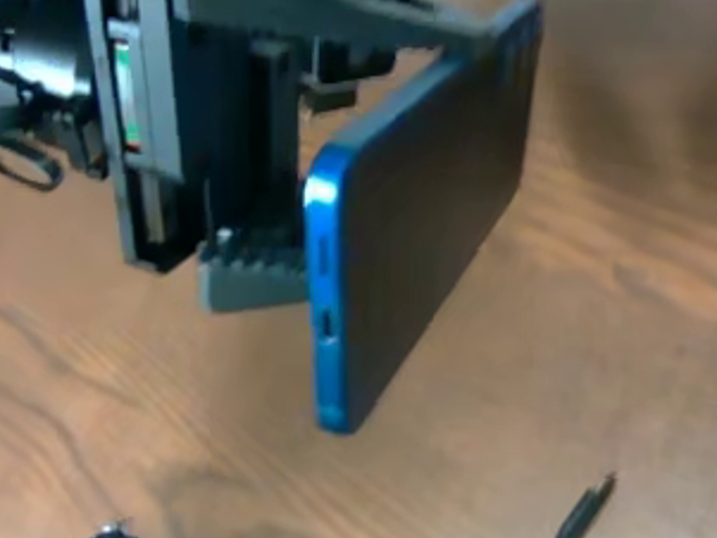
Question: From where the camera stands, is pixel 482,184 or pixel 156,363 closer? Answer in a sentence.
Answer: Of the two, pixel 482,184 and pixel 156,363, the one nearest the camera is pixel 482,184.

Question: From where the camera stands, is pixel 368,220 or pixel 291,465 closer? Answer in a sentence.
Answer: Of the two, pixel 368,220 and pixel 291,465, the one nearest the camera is pixel 368,220.

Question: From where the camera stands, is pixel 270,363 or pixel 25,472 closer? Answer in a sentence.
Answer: Of the two, pixel 270,363 and pixel 25,472, the one nearest the camera is pixel 270,363.

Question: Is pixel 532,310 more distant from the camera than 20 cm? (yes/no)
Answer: Yes.

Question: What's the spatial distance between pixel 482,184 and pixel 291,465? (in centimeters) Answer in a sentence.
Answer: The actual distance between pixel 482,184 and pixel 291,465 is close to 28.6 cm.

